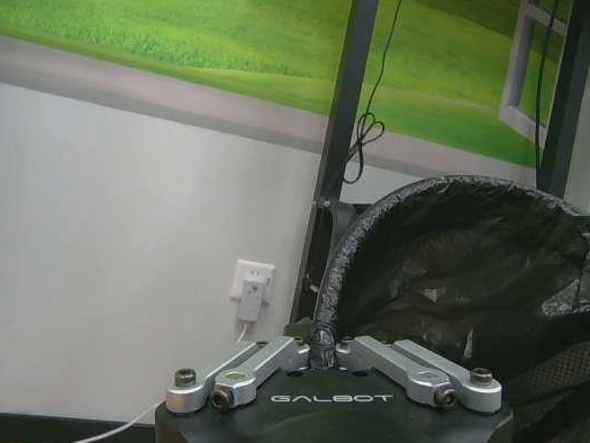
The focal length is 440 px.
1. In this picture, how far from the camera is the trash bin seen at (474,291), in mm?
264mm.
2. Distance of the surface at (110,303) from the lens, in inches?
35.1in.
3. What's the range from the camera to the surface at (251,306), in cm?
91.9cm.
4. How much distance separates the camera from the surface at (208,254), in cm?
93.1cm.
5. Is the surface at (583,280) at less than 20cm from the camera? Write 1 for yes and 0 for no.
0
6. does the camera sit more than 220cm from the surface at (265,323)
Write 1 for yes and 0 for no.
0
